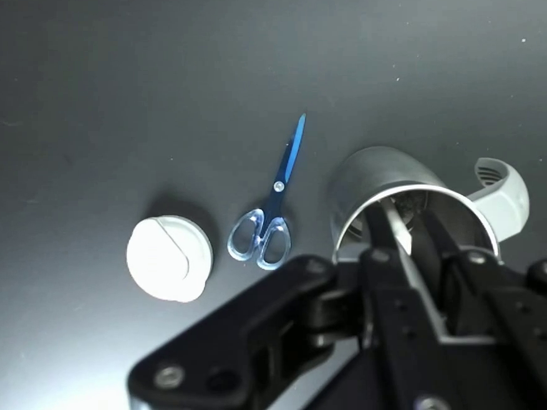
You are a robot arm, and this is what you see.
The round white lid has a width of 88 mm.
